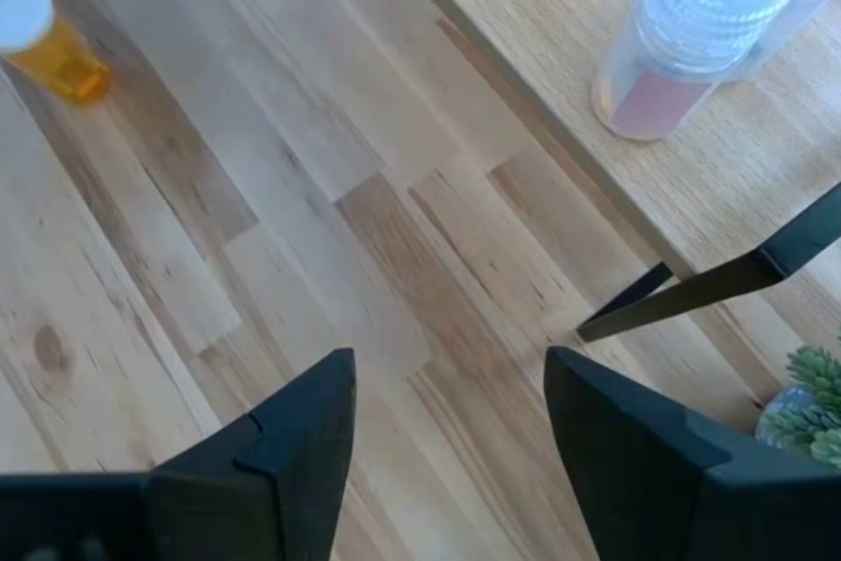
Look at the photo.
[request] What distance lies between the orange bottle and the tips of the gripper? Report lengths in inches.
[reply] I'd put it at 13.3 inches.
